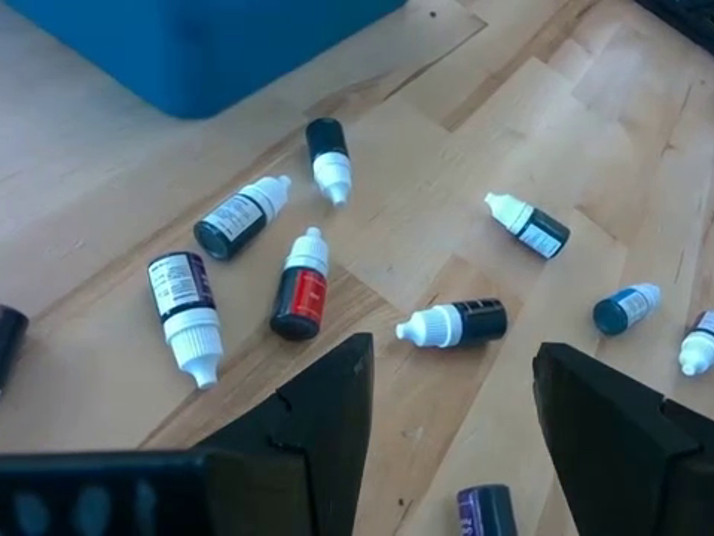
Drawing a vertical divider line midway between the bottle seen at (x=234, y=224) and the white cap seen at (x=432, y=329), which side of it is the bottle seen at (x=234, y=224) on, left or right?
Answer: left
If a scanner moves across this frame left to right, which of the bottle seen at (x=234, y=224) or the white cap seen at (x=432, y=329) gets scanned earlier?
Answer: the bottle
